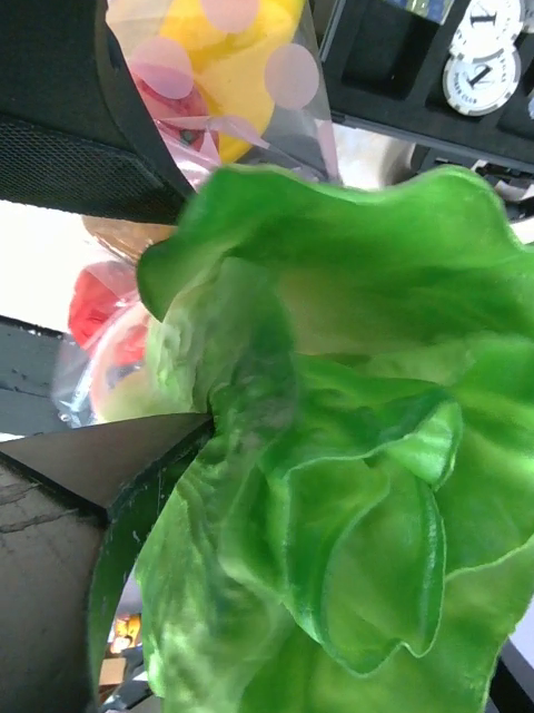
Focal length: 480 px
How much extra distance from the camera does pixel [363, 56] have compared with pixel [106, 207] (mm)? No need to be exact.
by 124 mm
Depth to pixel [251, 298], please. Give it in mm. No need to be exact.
The depth is 117 mm.
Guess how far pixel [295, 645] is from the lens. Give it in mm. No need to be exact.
130 mm or so.
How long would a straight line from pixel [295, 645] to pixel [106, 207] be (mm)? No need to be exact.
Approximately 122 mm.
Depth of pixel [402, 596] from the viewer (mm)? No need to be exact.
111 mm, roughly.
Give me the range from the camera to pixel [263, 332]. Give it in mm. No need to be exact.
Somewhere near 115 mm.
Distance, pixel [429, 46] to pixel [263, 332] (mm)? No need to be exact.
Just about 206 mm.
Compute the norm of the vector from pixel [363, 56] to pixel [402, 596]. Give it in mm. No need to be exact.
Close to 247 mm.
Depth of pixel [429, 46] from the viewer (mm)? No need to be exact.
About 229 mm from the camera.
